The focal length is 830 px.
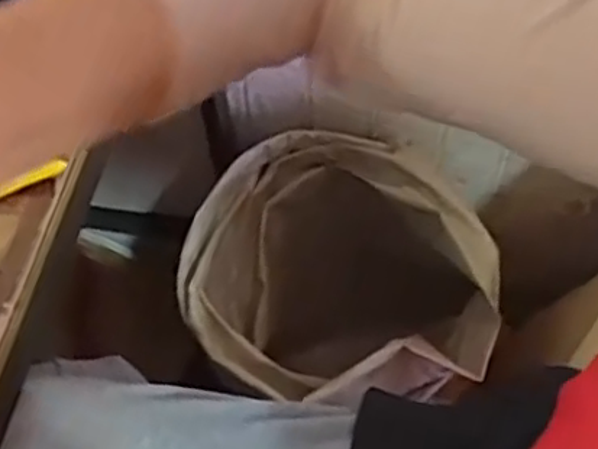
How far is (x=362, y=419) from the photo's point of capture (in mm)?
582

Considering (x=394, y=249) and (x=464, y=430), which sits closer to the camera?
(x=464, y=430)

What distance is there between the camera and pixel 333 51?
35.1 cm

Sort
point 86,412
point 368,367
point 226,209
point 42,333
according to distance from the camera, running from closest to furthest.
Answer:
1. point 86,412
2. point 368,367
3. point 226,209
4. point 42,333

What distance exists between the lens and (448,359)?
32.66 inches

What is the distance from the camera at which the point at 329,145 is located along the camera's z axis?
2.980 ft

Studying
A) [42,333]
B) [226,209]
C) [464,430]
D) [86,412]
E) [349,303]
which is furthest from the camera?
[42,333]

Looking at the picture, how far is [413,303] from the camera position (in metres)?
1.082

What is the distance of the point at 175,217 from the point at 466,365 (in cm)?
50.8

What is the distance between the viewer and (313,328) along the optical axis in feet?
3.638

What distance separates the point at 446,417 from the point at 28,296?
11.79 inches

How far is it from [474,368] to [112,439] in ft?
1.450

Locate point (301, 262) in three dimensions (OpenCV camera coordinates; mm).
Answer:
(3, 46, 995)

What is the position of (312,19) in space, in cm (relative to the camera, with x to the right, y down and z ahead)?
(0.5, -8.7, 35.1)

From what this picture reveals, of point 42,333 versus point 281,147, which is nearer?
point 281,147

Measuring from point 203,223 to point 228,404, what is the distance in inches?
14.36

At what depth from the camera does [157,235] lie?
1.214 metres

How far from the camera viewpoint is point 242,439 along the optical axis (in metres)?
0.533

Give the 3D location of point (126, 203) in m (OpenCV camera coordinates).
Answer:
(-0.244, -0.030, 1.168)

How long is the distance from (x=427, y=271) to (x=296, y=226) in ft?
0.612

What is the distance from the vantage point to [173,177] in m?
1.103

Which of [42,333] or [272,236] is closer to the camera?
[272,236]

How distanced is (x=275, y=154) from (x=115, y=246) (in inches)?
16.32
